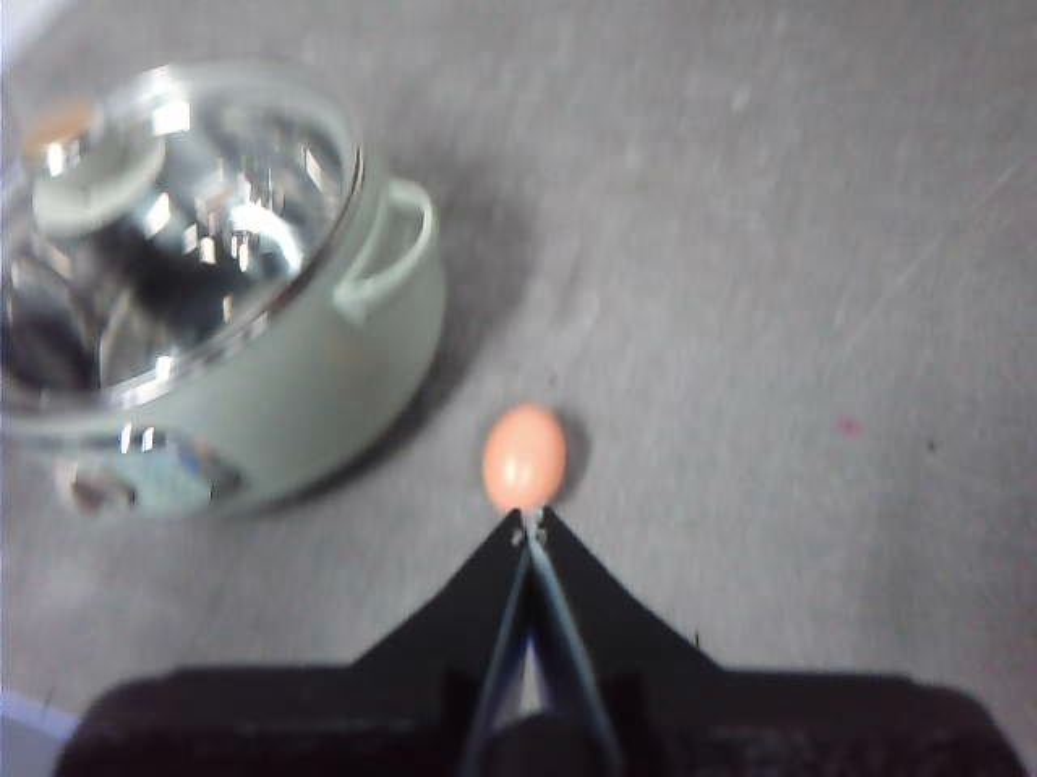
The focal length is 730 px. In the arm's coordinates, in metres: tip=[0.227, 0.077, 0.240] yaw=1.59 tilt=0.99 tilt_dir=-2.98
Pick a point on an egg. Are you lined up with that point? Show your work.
Egg: pixel (522, 455)
Where the gripper would land, going straight down: (633, 742)
Error right in the image ~ -0.044 m
Error up in the image ~ 0.124 m
Image right, in the arm's axes = (cos(yaw), sin(yaw)) = (cos(1.59), sin(1.59)) = (-0.019, 1.000)
Image up, in the arm's axes = (-sin(yaw), cos(yaw)) = (-1.000, -0.019)
Move = error right * image right + error up * image up = -0.044 * (-0.019, 1.000) + 0.124 * (-1.000, -0.019) = (-0.123, -0.046) m
Goal = tip + move = (0.227, 0.077) + (-0.123, -0.046) = (0.104, 0.031) m
Length of the move = sqrt((-0.123)**2 + (-0.046)**2) = 0.131 m
Lined up (within 0.02 m)? 0.131 >= 0.02, so no
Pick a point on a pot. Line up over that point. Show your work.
Pot: pixel (213, 292)
Where the gripper would land, going straight down: (633, 742)
Error right in the image ~ -0.260 m
Error up in the image ~ 0.275 m
Image right, in the arm's axes = (cos(yaw), sin(yaw)) = (cos(1.59), sin(1.59)) = (-0.019, 1.000)
Image up, in the arm's axes = (-sin(yaw), cos(yaw)) = (-1.000, -0.019)
Move = error right * image right + error up * image up = -0.260 * (-0.019, 1.000) + 0.275 * (-1.000, -0.019) = (-0.270, -0.265) m
Goal = tip + move = (0.227, 0.077) + (-0.270, -0.265) = (-0.043, -0.188) m
Length of the move = sqrt((-0.270)**2 + (-0.265)**2) = 0.378 m
Lined up to begin with (within 0.02 m)? 0.378 >= 0.02, so no
